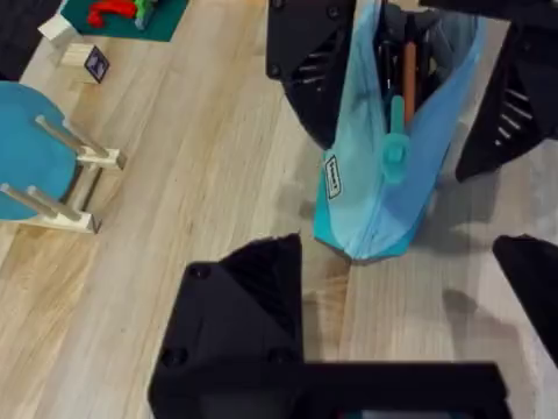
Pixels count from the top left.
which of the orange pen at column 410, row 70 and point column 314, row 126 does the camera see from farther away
Looks like the orange pen at column 410, row 70.

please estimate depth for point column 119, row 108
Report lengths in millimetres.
Maybe 460 mm.

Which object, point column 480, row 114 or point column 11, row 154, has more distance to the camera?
That would be point column 11, row 154.

